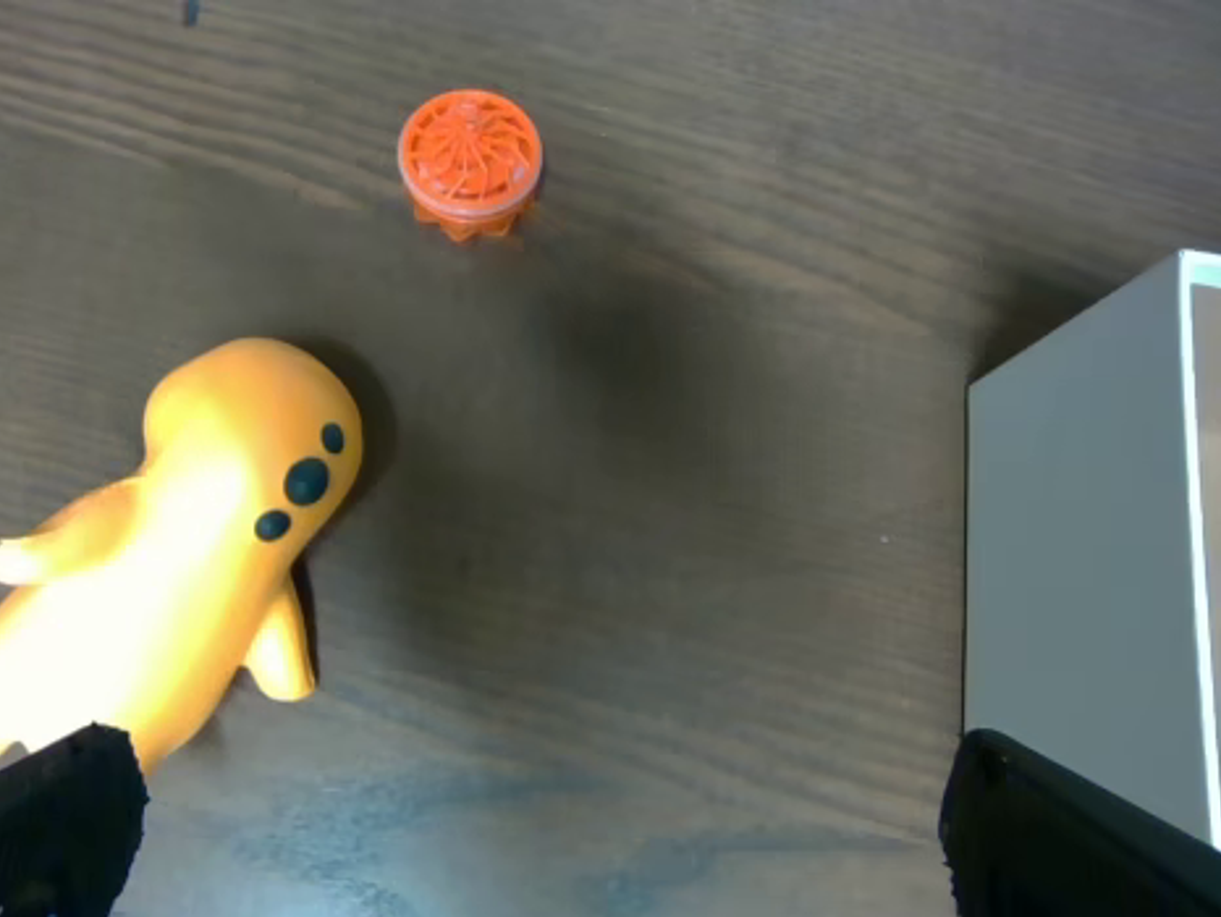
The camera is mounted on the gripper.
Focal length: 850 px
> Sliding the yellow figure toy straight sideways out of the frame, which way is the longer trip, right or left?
right
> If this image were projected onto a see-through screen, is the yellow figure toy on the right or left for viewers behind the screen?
right
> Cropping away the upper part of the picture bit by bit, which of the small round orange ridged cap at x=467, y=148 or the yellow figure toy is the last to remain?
the yellow figure toy
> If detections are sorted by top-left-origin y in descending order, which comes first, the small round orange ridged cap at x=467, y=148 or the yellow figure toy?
the yellow figure toy
